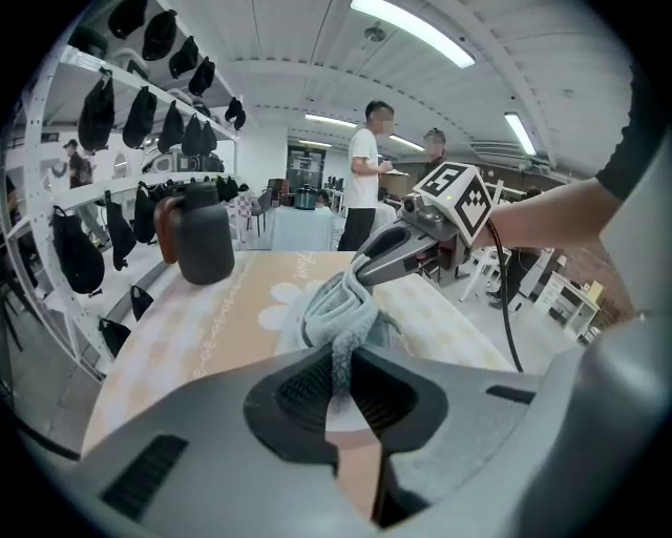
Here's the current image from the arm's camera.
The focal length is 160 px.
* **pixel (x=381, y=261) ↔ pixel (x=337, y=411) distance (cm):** 18.9
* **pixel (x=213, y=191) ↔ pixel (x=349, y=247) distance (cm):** 112.3
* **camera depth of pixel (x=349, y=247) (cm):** 132.8
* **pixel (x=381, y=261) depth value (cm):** 18.6
